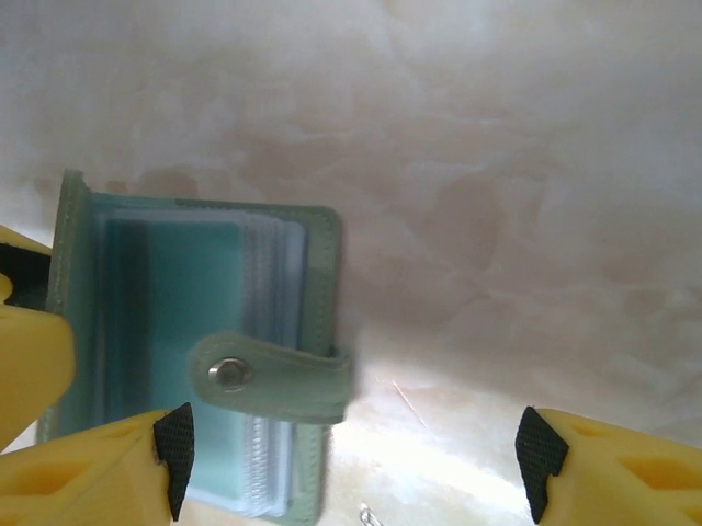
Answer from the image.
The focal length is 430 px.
- Depth ordering question: the surface at (642, 172) in front of the surface at (343, 266) relative to the camera?
- Yes.
- What's the z-distance of the surface at (337, 483) from the camera, in m?
- Approximately 0.14 meters.
- How far away from the viewer does the surface at (540, 502) sit, in m?
- Approximately 0.08 meters.
